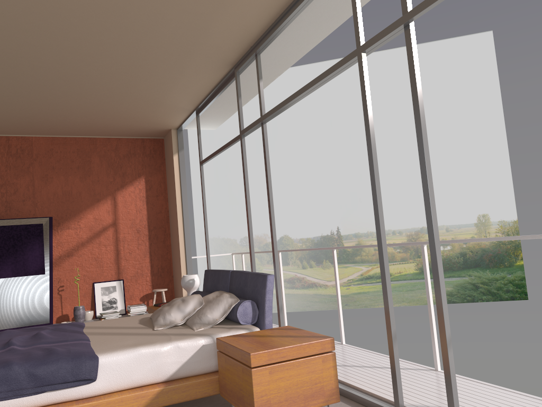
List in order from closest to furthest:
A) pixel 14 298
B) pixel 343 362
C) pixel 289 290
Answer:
pixel 343 362 < pixel 14 298 < pixel 289 290

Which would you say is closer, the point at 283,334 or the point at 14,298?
the point at 283,334

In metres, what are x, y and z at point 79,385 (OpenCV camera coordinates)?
(-1.19, 1.12, 2.90)

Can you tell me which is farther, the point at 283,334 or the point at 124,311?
the point at 124,311

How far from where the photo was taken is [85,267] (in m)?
7.33

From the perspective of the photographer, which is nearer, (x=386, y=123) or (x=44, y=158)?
(x=44, y=158)

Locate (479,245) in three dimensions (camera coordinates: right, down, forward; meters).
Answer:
(9.75, 1.96, 21.91)

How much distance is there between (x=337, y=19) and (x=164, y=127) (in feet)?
13.0

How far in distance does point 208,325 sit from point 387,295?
1.42 metres

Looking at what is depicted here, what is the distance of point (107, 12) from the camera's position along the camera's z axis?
3.83 meters

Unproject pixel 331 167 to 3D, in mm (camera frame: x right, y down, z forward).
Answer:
(3064, -1849, 23937)

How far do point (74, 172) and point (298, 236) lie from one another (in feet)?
57.2

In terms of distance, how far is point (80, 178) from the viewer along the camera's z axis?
7453 millimetres

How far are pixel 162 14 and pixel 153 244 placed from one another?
182 inches

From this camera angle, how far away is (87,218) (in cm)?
743

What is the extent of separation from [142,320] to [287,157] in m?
20.6

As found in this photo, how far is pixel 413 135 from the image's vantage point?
23.0 metres

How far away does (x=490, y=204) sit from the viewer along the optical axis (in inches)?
863

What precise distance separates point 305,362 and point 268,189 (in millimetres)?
2130

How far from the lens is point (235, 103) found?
6542mm

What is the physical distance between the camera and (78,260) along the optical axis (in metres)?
7.30

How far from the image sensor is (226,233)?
2515 cm

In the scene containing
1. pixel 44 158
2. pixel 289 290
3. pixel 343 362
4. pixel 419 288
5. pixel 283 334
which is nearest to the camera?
pixel 283 334
